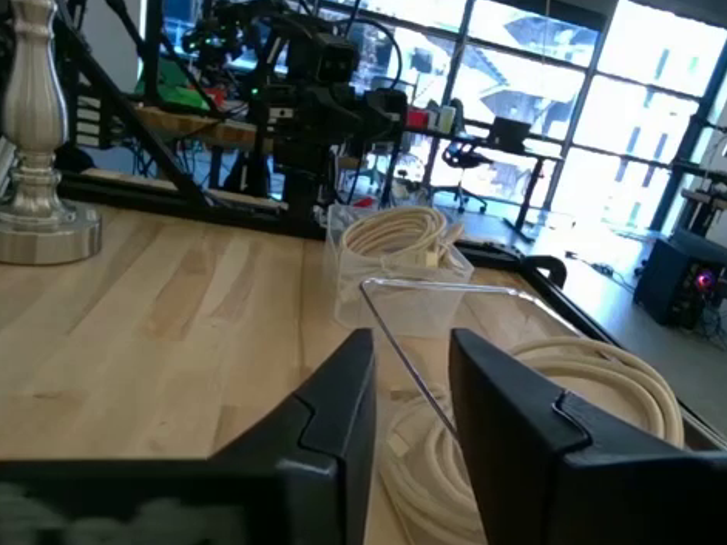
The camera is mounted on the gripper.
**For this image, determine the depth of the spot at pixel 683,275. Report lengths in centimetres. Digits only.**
302.0

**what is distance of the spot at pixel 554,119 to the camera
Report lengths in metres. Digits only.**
4.734

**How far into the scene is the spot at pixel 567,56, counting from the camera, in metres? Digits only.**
4.578

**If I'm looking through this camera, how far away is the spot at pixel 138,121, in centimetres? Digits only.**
67.3

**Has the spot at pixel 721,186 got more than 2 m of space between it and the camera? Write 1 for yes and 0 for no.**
1

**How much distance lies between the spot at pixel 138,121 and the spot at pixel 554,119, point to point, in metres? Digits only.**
4.753

